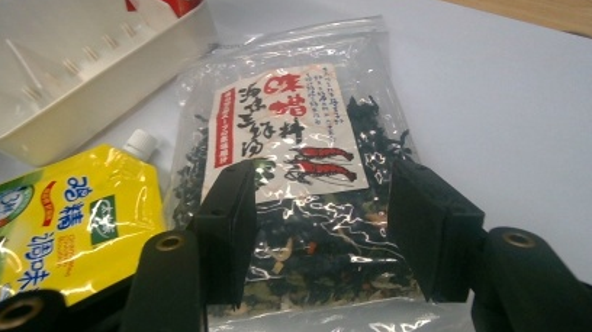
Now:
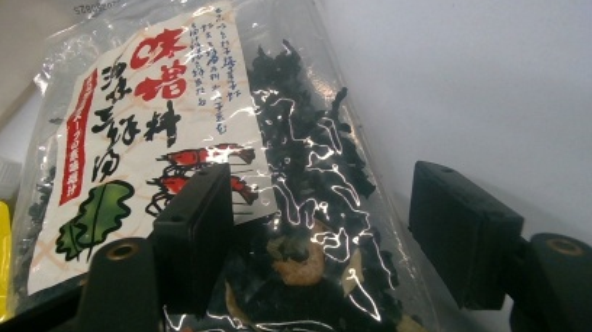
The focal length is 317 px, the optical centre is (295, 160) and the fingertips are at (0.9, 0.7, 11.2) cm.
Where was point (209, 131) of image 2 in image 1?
[324, 139]
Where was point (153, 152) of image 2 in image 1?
[286, 145]
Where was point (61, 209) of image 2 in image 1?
[218, 170]
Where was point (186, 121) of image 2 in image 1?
[308, 130]
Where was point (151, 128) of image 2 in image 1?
[284, 131]
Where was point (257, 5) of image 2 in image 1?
[349, 70]
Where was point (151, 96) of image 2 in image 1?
[282, 112]
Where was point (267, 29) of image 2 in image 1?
[355, 85]
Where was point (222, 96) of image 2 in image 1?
[331, 120]
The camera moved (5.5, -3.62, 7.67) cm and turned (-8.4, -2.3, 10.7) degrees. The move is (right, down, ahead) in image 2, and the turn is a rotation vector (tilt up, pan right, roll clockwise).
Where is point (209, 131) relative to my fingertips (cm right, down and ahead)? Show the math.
In image 1: (324, 139)
Lens distortion: small
Without the rotation = (324, 139) rotated by (8.4, 2.3, -10.7) degrees = (329, 85)
Shift in x = 329 - 209 = 120 px
Pixels from centre = 329 - 295 = 34 px
Depth = (focal length * move right - pixels from centre * move ahead) / shift = (317 * 5.5 - 34 * 7.67) / 120 = (1743.5 - 260.78) / 120 = 1482.72 / 120 = 12.4 cm
Right of the camera = (x - centre x) * depth / focal length = (209 - 295) * 12.4 / 317 = -3.4 cm
Down from the camera = (y - centre y) * depth / focal length = (131 - 160) * 12.4 / 317 = -1.1 cm
Offset = (right, down, depth) - fingertips = (-3.4, -1.1, 12.4) - (0.9, 0.7, 11.2) = (-4.3, -1.8, 1.2) cm
Between the fingers? no
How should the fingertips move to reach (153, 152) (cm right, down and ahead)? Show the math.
In image 1: (286, 145)
Lens distortion: small
Without the rotation = (286, 145) rotated by (8.4, 2.3, -10.7) degrees = (292, 99)
Shift in x = 292 - 153 = 139 px
Pixels from centre = 292 - 295 = -3 px
Depth = (focal length * move right - pixels from centre * move ahead) / shift = (317 * 5.5 - (-3) * 7.67) / 139 = (1743.5 - (-23.01)) / 139 = 1766.51 / 139 = 12.7 cm
Right of the camera = (x - centre x) * depth / focal length = (153 - 295) * 12.7 / 317 = -5.7 cm
Down from the camera = (y - centre y) * depth / focal length = (152 - 160) * 12.7 / 317 = -0.3 cm
Offset = (right, down, depth) - fingertips = (-5.7, -0.3, 12.7) - (0.9, 0.7, 11.2) = (-6.6, -1.0, 1.5) cm
Between the fingers? no
